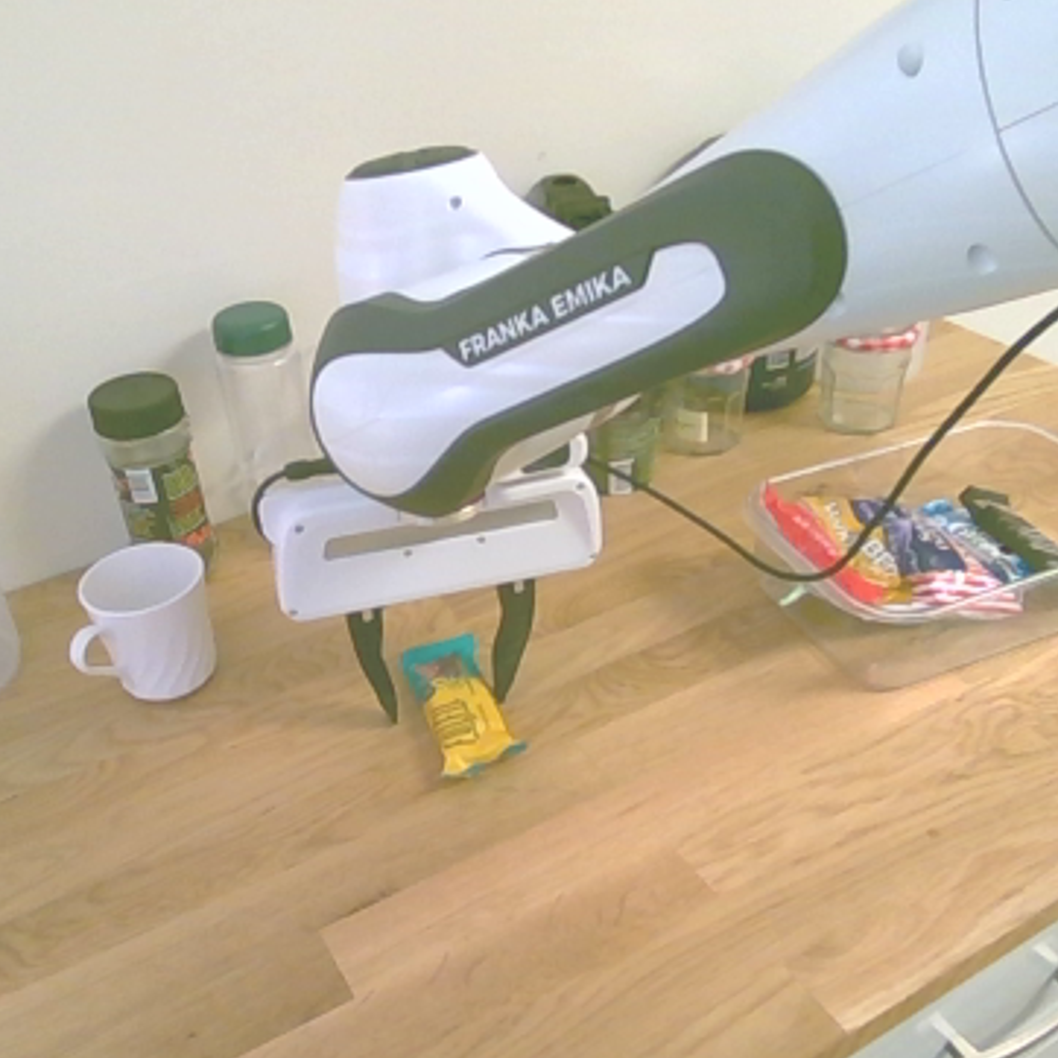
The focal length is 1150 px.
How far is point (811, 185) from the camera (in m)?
0.36
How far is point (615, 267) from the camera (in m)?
0.39
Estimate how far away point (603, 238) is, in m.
0.40
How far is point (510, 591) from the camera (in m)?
0.72
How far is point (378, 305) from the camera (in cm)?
47.6
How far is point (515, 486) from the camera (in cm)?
65.8
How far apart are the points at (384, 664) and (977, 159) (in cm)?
46.7
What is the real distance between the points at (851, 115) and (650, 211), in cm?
6.8
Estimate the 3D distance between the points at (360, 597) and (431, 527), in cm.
6.0
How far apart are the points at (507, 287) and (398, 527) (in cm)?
25.9
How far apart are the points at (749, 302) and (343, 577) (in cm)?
35.3
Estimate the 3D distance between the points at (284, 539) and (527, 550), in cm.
14.7
